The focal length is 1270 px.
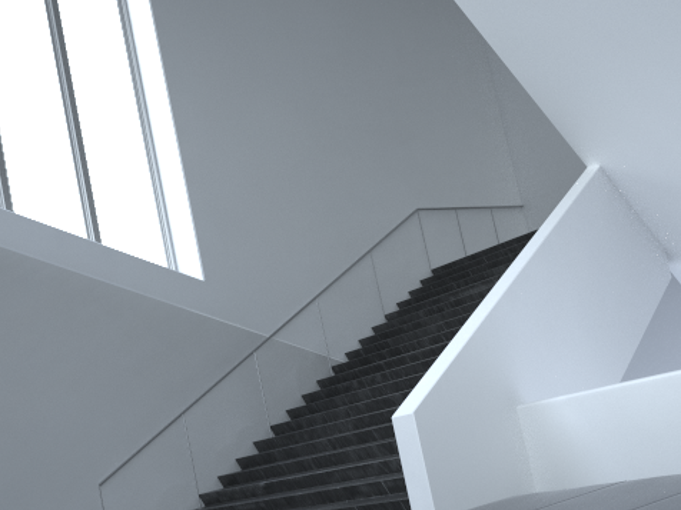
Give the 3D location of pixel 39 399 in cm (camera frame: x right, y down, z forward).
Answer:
(-359, 172, 1603)

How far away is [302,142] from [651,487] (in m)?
14.2

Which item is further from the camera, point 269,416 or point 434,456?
point 269,416

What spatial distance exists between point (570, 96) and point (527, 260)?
2.38m

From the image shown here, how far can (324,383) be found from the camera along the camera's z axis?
1940 centimetres

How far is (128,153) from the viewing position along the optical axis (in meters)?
18.8

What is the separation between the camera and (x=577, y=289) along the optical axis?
554 inches

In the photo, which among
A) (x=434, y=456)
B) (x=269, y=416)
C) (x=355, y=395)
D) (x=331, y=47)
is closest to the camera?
(x=434, y=456)

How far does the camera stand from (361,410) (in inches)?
654

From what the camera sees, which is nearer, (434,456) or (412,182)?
(434,456)

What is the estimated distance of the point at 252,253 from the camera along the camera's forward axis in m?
19.2

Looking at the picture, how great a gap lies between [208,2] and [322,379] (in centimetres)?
607

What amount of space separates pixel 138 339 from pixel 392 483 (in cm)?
560

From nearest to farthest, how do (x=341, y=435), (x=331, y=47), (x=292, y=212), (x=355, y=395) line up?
(x=341, y=435) < (x=355, y=395) < (x=292, y=212) < (x=331, y=47)

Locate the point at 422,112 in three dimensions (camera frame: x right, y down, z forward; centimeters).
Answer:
(151, -263, 2323)

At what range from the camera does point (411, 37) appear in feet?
77.2

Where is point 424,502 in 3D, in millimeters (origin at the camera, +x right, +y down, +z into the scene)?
(696, 2029, 10565)

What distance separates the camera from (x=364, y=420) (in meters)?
15.9

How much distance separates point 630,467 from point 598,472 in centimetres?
41

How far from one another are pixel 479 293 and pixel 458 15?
853 cm

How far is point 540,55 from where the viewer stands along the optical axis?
45.8 feet

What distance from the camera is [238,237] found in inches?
751

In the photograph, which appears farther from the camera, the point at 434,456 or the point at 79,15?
the point at 79,15
